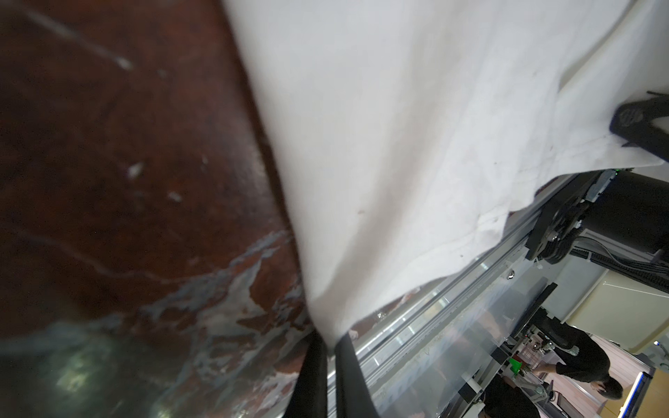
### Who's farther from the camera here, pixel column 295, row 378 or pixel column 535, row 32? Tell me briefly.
Farther: pixel column 295, row 378

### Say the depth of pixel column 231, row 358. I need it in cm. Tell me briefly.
Depth: 7.4cm.

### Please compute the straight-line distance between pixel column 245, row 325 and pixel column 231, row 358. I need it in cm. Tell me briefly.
Roughly 1.3cm in a straight line.

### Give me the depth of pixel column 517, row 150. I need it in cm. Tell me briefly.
About 9.0cm from the camera.

